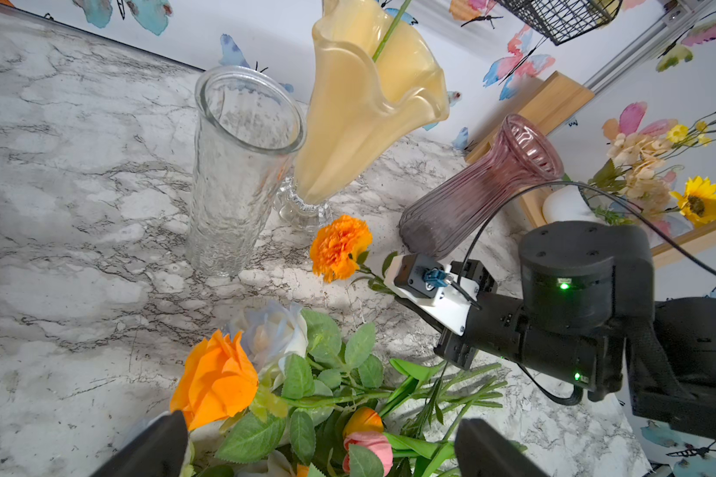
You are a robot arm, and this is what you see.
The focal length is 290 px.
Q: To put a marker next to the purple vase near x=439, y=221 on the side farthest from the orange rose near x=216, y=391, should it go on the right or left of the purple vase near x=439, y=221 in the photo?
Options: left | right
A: right
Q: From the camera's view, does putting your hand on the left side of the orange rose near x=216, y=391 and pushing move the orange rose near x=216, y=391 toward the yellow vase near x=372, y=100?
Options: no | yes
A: yes
